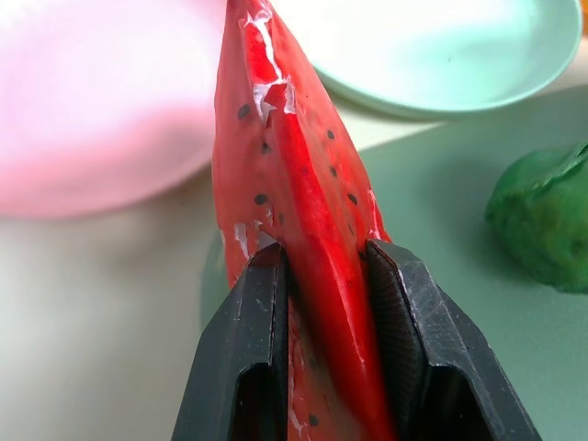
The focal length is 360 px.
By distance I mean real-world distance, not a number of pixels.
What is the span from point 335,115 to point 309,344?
6.6 cm

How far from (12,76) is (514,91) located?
30.7cm

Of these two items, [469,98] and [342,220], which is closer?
[342,220]

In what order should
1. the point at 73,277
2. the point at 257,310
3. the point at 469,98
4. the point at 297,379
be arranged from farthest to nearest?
1. the point at 469,98
2. the point at 73,277
3. the point at 297,379
4. the point at 257,310

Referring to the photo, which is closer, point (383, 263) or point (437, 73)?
point (383, 263)

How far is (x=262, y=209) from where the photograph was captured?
0.093 m

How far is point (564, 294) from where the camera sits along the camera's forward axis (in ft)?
0.551

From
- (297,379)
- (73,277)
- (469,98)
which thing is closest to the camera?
(297,379)

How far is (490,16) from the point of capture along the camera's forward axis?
0.837 ft

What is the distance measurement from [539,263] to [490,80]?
14.0 cm

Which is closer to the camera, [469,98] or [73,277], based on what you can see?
[73,277]

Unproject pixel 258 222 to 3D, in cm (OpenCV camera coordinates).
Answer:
(-1.0, 0.0, 9.8)

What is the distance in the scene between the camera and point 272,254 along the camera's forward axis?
8.1 cm

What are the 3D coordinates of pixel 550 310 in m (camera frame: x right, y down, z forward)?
(0.119, 0.041, 0.165)

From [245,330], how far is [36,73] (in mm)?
244

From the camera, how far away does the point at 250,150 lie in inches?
3.61

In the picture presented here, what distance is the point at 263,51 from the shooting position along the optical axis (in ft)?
0.280

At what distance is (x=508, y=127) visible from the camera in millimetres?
215

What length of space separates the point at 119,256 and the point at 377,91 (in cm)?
17.3

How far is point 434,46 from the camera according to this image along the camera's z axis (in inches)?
9.58

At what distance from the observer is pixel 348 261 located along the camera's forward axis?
0.248 ft

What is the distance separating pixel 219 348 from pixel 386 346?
0.104 feet

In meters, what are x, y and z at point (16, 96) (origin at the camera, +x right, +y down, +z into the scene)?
(-0.164, -0.074, 0.211)
